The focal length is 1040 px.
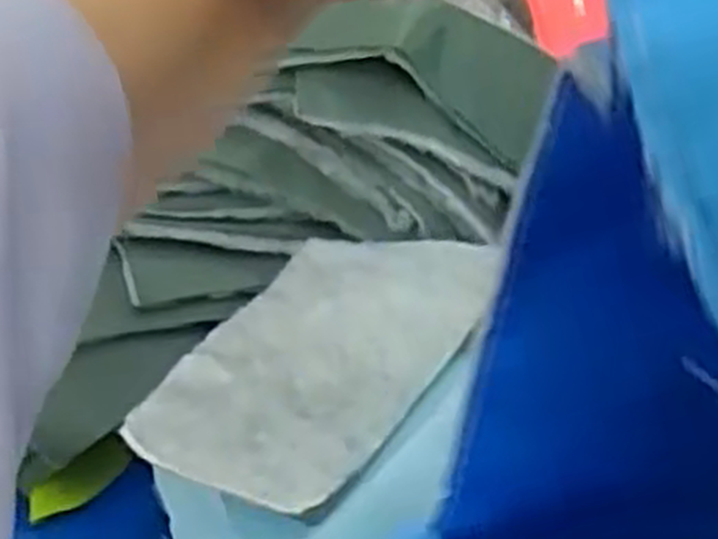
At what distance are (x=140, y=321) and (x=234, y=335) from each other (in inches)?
2.61

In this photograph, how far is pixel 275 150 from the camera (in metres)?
0.714

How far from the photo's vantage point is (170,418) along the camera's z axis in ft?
1.950

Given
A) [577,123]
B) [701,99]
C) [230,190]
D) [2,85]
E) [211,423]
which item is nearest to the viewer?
[701,99]

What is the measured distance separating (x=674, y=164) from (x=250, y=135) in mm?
588

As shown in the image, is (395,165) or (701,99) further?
(395,165)

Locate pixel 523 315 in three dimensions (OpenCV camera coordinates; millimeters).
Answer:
(49, 14, 311)

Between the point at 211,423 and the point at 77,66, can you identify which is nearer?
the point at 77,66

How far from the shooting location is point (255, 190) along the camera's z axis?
701 mm

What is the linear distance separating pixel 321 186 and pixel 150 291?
0.136 metres

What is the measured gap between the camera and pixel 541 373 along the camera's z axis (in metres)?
0.318

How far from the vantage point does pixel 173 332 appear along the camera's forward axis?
0.670 m

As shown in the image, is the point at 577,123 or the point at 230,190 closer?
the point at 577,123

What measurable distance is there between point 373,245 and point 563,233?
15.68 inches

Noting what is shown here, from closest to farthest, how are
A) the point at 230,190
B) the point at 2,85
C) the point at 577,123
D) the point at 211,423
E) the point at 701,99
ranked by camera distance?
1. the point at 701,99
2. the point at 2,85
3. the point at 577,123
4. the point at 211,423
5. the point at 230,190

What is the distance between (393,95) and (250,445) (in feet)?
0.894

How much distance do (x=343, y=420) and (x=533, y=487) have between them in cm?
27.4

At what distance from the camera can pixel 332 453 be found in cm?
58.2

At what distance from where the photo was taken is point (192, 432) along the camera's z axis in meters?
0.589

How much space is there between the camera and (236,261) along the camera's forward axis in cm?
69.2

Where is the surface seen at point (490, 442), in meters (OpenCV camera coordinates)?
(0.041, 0.054, 0.328)

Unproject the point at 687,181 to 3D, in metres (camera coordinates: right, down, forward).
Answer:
(0.049, -0.013, 0.152)

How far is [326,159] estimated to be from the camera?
718 mm
